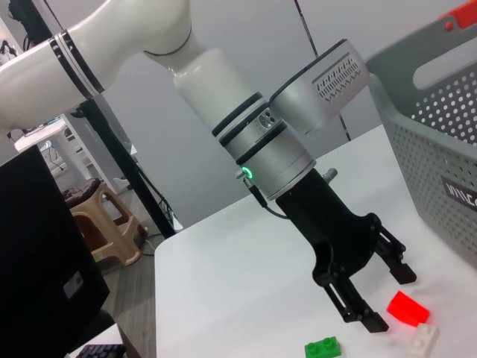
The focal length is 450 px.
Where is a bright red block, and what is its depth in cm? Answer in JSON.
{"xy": [408, 309], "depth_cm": 41.4}
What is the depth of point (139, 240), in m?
2.683
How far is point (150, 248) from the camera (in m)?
2.579
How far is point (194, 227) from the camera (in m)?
0.795
